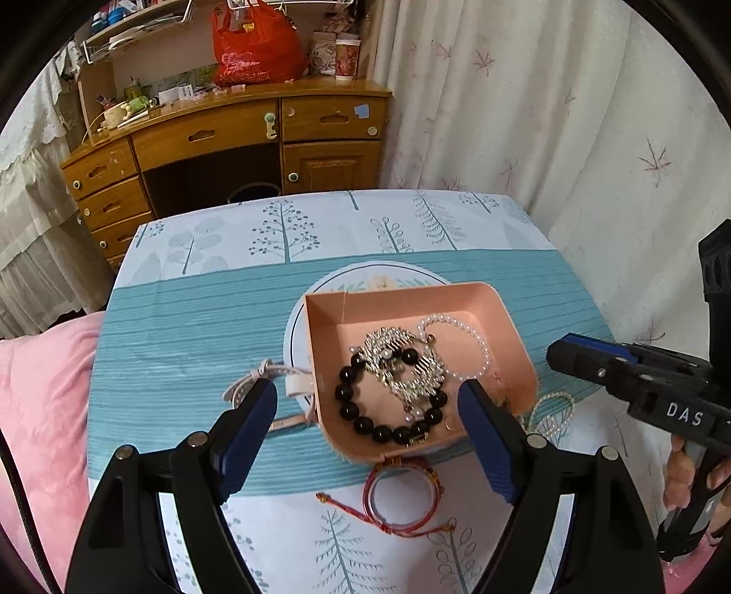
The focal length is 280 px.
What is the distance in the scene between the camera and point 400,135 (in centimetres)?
72.9

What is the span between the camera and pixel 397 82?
25.68 inches

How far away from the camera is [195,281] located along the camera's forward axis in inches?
10.68

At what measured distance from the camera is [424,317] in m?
0.271

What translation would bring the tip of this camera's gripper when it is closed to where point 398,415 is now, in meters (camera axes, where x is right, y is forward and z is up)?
(0.028, 0.082, -0.050)

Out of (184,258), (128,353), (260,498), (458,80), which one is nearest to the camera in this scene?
(260,498)

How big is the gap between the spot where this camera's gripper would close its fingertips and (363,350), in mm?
99

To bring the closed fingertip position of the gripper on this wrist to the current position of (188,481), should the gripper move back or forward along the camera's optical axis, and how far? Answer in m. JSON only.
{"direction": "back", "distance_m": 0.078}

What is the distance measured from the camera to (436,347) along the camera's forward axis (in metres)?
0.254

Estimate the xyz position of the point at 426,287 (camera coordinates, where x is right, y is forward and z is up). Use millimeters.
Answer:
(54, 237, 19)

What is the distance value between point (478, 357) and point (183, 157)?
3.083 feet

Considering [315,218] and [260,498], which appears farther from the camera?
[315,218]

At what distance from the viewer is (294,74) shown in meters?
0.707

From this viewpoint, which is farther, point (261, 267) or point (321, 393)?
point (261, 267)

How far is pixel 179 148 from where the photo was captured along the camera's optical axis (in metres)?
0.621

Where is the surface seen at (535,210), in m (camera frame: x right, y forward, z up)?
(0.342, 0.459, 0.197)

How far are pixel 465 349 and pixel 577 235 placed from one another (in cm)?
29.7

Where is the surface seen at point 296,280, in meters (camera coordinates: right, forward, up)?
(-0.070, 0.286, 0.031)

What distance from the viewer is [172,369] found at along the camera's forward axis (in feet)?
0.693

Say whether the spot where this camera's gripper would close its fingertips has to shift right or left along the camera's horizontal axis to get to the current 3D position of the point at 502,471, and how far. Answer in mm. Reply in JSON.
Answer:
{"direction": "right", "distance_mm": 41}

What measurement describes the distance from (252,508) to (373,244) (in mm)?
297

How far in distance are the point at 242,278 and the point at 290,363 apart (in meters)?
0.115

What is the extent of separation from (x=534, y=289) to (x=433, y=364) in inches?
8.01

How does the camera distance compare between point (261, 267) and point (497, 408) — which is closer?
point (497, 408)

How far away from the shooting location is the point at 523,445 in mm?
68

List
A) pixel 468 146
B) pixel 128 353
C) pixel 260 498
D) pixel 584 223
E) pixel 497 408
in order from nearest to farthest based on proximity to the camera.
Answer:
pixel 497 408, pixel 260 498, pixel 128 353, pixel 584 223, pixel 468 146

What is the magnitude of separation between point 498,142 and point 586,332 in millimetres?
427
